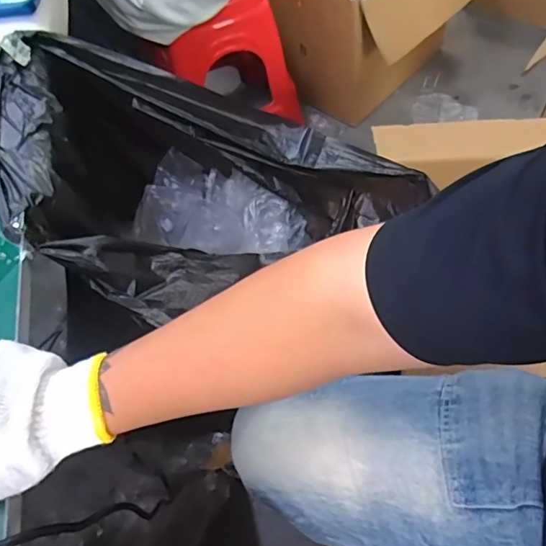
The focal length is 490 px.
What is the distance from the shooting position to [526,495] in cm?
41.0

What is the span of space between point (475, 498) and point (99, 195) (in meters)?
0.57

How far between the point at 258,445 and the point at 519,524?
0.27 metres

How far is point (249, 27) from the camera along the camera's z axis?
46.58 inches

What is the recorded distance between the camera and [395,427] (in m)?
0.50

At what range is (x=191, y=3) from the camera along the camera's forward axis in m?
1.04

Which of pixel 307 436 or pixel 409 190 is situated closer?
pixel 307 436

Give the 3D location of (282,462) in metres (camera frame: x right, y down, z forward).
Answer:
(0.012, 0.207, 0.555)

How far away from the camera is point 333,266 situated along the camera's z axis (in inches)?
12.76

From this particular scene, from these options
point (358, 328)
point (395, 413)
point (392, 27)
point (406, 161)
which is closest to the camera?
point (358, 328)

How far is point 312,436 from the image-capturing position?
1.765 feet

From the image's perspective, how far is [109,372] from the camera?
37.7 cm

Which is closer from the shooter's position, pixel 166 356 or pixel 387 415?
pixel 166 356

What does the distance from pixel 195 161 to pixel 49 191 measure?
0.44 m

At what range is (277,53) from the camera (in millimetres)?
1252

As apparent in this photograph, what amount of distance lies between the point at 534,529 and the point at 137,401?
0.33 m

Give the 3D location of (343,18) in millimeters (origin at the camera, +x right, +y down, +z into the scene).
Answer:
(182, -651, 1219)

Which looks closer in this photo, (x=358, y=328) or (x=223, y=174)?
(x=358, y=328)

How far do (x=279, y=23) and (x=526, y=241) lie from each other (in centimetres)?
136.0

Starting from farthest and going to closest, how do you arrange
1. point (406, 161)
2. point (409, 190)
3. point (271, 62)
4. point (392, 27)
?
1. point (392, 27)
2. point (271, 62)
3. point (406, 161)
4. point (409, 190)

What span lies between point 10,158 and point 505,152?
77.7 centimetres

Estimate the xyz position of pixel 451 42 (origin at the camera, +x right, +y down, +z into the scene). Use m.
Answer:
(0.607, -0.781, 1.600)

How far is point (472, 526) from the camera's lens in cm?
43.2
